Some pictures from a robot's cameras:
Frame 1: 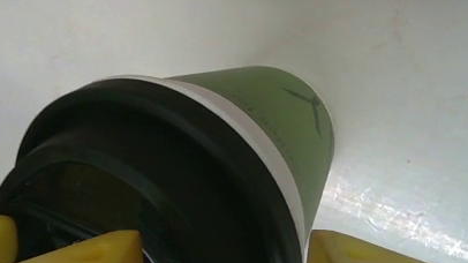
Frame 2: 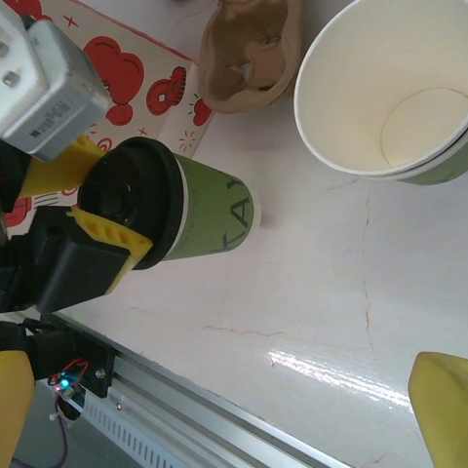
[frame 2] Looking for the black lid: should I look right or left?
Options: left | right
left
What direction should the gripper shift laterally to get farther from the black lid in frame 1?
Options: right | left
right
